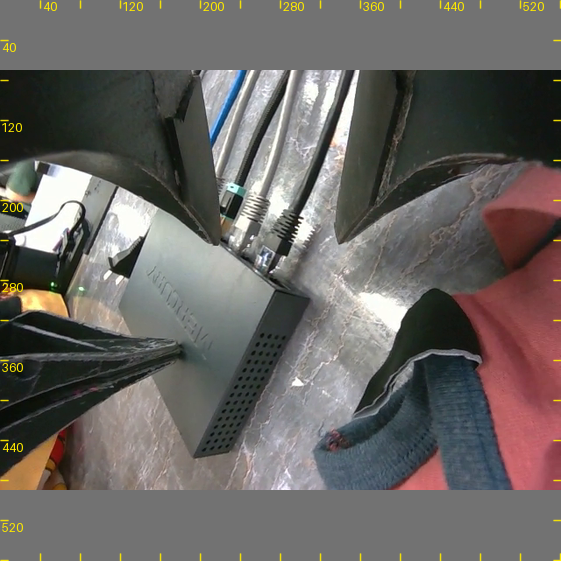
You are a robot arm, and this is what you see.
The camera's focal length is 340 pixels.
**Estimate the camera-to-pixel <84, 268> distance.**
I'd estimate 46.5 centimeters.

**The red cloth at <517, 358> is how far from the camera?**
It's 8.0 centimeters away.

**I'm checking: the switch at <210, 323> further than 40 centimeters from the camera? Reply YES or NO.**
NO.

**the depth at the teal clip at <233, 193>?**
21.5 centimeters.

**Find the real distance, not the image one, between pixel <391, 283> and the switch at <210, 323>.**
approx 9.7 centimeters

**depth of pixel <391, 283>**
Estimated at 14.4 centimeters.

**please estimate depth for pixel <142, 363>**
Depth: 17.8 centimeters.

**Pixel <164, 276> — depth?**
Maybe 23.7 centimeters.

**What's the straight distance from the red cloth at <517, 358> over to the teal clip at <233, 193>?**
17.4 centimeters

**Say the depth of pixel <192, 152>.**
I'd say 10.1 centimeters.

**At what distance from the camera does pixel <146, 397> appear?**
Roughly 27.2 centimeters from the viewpoint.

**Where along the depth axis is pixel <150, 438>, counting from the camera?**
25.5 centimeters or so.

